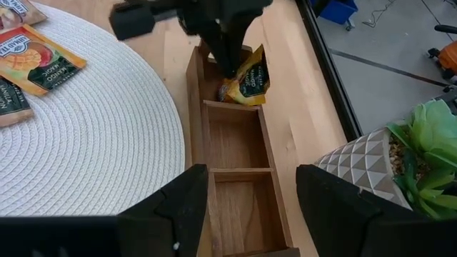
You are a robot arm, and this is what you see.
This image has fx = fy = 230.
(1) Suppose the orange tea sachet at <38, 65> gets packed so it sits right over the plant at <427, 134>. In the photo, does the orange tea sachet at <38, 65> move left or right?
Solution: right
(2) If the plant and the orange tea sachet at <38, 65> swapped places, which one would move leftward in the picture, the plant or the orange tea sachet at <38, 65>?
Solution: the plant
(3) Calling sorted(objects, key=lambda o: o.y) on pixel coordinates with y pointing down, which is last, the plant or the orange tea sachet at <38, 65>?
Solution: the plant
